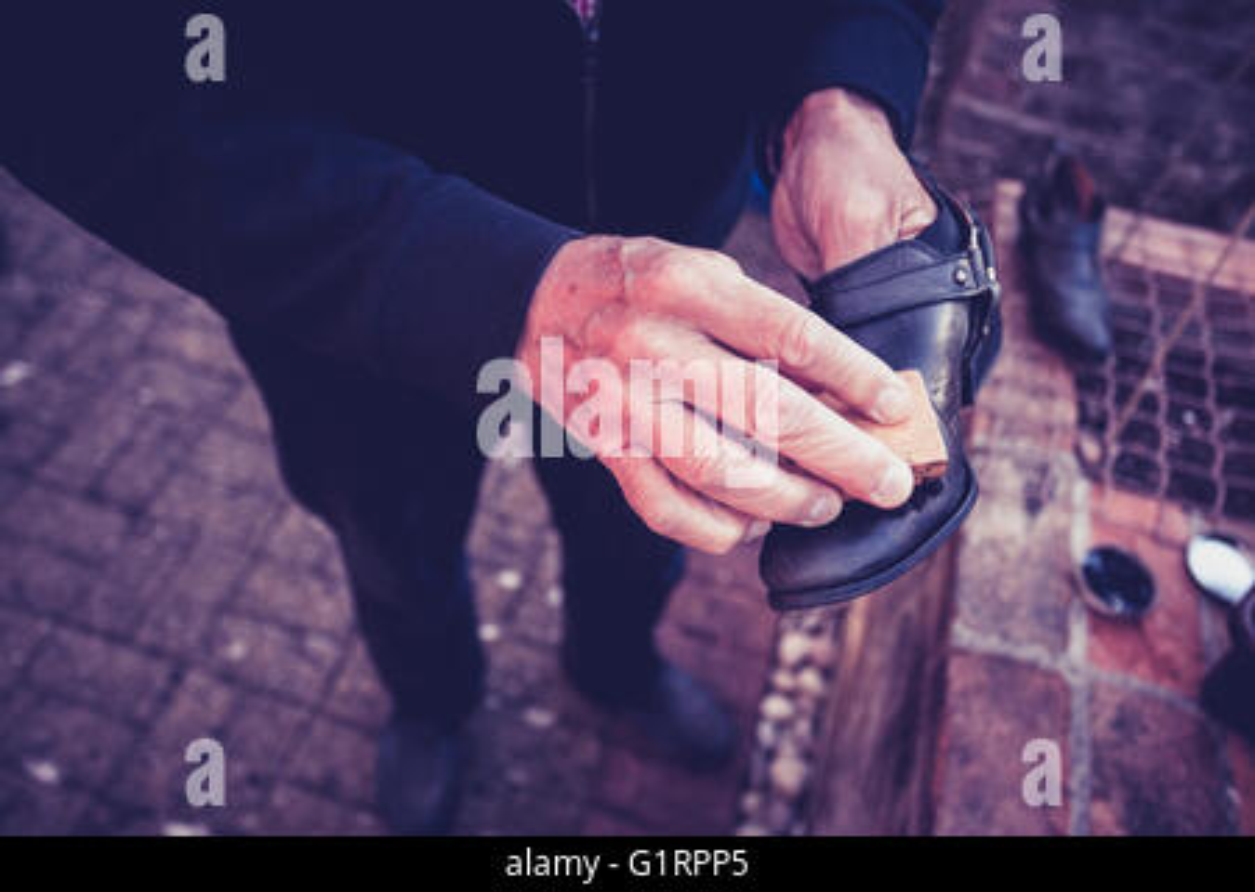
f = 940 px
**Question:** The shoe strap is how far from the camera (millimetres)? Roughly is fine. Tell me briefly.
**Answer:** It's 452 mm away.

